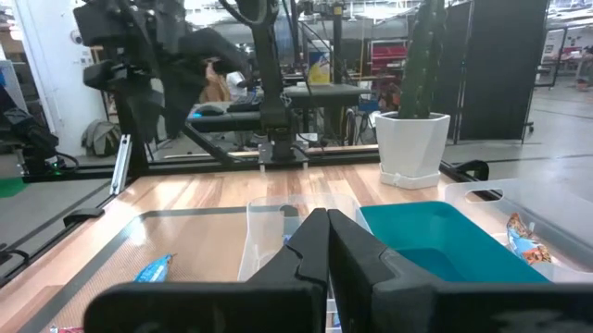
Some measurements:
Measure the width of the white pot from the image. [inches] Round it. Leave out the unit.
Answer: 5
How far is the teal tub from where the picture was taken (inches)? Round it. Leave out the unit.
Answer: 16
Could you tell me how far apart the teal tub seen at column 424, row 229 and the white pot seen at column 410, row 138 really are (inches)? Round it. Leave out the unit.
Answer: 9
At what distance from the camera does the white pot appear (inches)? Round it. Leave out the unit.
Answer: 23
